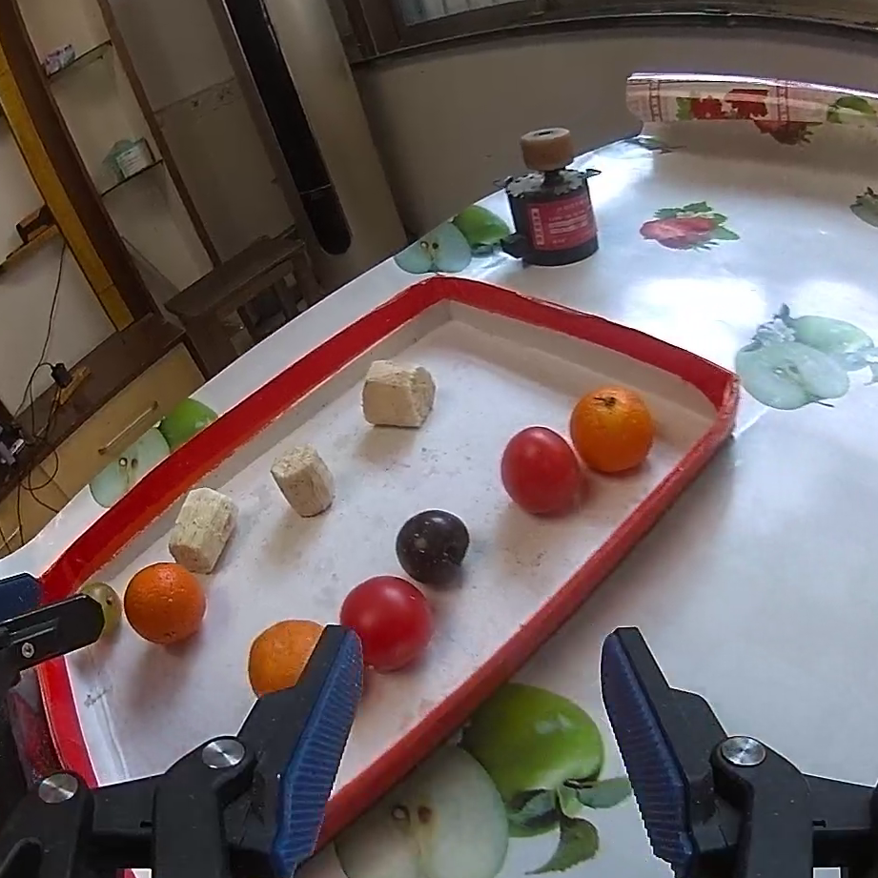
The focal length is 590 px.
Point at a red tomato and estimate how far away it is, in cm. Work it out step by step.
Pixel: (385, 613)
Opposite edges: (365, 581), (413, 660)
Size in the image = √((413 - 365)² + (660 - 581)²) = 92 px
Physical size ≈ 3.1 cm
Depth = focal length × physical size / size in the image = 590 × 3.1 / 92 = 19.9 cm
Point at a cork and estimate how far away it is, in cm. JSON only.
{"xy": [544, 148], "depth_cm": 32.6}
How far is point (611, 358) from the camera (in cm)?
27.5
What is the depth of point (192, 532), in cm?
24.2
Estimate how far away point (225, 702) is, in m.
0.204
